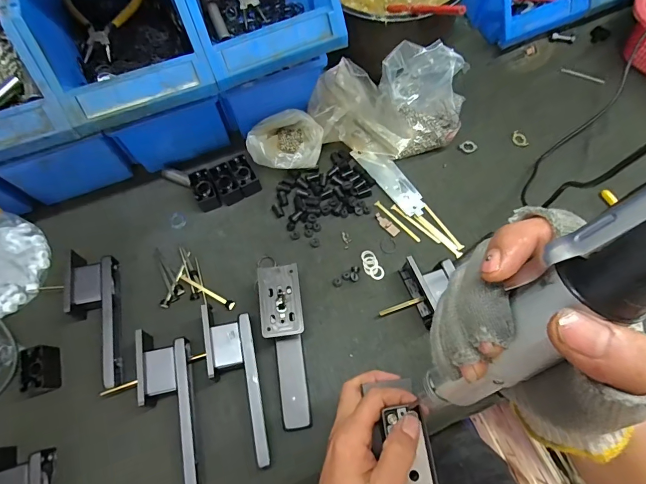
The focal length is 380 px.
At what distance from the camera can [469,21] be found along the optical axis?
2.166ft

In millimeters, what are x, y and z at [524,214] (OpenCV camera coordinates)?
(99, -13, 187)

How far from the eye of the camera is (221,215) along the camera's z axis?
0.55 m

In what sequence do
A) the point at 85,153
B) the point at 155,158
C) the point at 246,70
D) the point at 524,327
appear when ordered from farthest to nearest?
the point at 155,158
the point at 85,153
the point at 246,70
the point at 524,327

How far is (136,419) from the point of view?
44.7cm

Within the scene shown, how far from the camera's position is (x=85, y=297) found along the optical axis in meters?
0.47

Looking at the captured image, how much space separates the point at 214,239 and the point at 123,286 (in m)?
0.14

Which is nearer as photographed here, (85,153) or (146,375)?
(146,375)

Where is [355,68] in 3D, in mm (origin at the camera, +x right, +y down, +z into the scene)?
(44, -233, 508)

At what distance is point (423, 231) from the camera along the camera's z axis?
52.2 centimetres

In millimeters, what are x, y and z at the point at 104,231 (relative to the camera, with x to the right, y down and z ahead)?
(-317, -15, 540)

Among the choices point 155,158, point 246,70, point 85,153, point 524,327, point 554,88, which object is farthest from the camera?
point 554,88

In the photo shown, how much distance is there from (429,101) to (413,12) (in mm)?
119

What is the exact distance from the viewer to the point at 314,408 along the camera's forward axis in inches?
17.38

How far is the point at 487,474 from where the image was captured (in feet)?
1.73

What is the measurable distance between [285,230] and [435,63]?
0.989 ft

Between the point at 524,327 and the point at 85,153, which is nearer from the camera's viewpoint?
the point at 524,327

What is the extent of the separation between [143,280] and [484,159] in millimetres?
517

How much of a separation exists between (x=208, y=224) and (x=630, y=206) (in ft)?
1.62

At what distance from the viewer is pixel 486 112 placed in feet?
1.96

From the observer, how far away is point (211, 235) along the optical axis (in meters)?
0.54

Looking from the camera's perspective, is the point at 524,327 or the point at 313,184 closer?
the point at 524,327

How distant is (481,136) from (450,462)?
1.566ft
